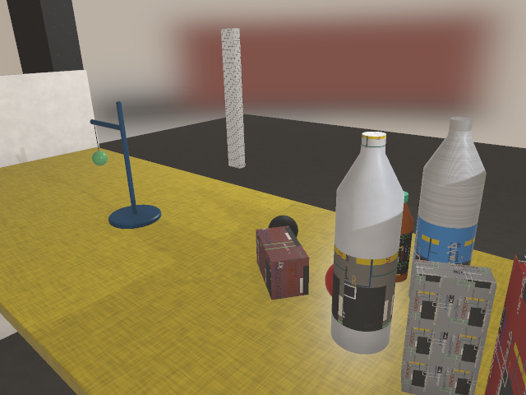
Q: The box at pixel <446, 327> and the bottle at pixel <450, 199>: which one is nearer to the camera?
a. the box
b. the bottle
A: a
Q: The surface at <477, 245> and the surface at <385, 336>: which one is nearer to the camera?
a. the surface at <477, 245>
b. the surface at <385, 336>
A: b
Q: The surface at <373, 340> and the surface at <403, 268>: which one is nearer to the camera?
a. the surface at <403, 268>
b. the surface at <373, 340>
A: b
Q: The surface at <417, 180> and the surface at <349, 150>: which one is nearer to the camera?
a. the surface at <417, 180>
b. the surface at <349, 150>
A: a
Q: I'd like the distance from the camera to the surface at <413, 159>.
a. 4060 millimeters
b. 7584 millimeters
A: a
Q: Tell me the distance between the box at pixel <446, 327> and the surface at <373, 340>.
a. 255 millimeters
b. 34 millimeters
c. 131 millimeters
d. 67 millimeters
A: c
